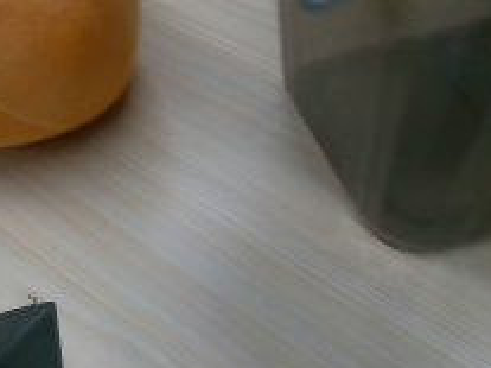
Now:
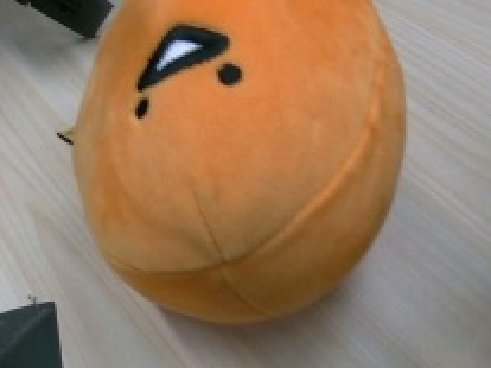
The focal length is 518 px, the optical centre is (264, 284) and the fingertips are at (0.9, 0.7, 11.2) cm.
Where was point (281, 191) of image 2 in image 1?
out of view
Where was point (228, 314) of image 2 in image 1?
out of view
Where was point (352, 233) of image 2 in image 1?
[65, 16]
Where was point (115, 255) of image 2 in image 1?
out of view
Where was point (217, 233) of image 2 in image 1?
out of view
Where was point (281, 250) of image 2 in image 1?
out of view
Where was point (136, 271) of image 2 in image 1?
out of view
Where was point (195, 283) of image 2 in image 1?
out of view
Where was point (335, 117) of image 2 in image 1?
out of view
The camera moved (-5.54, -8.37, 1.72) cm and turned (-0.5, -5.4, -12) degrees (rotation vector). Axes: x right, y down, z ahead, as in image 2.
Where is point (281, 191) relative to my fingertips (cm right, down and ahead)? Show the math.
Match in image 1: out of view, so can't triangulate
Depth by eye ≈ 13.6 cm
Right of the camera = (x − centre x) × depth ÷ focal length = (281 − 264) × 13.6 ÷ 518 = 0.4 cm
Down from the camera = (y − centre y) × depth ÷ focal length = (191 − 284) × 13.6 ÷ 518 = -2.4 cm
Offset = (right, down, depth) − fingertips = (0.4, -2.4, 13.6) − (0.9, 0.7, 11.2) = (-0.5, -3.1, 2.4) cm
Between the fingers? no
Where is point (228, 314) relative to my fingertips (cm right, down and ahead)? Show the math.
Match in image 1: out of view, so can't triangulate
Depth by eye ≈ 16.4 cm
Right of the camera = (x − centre x) × depth ÷ focal length = (228 − 264) × 16.4 ÷ 518 = -1.1 cm
Down from the camera = (y − centre y) × depth ÷ focal length = (314 − 284) × 16.4 ÷ 518 = 0.9 cm
Offset = (right, down, depth) − fingertips = (-1.1, 0.9, 16.4) − (0.9, 0.7, 11.2) = (-2.0, 0.2, 5.2) cm
Between the fingers? no
